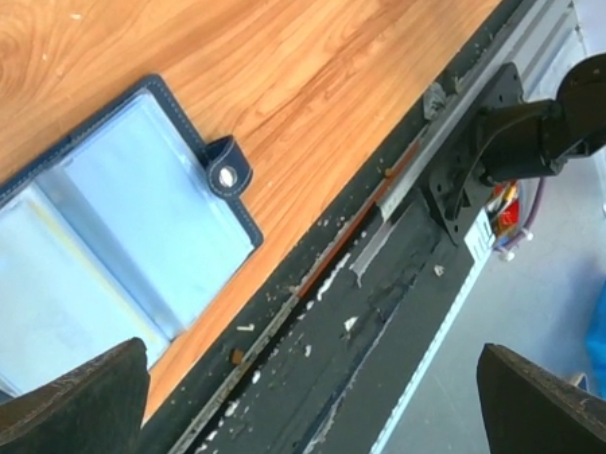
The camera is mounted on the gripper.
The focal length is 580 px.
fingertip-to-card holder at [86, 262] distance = 0.14 meters
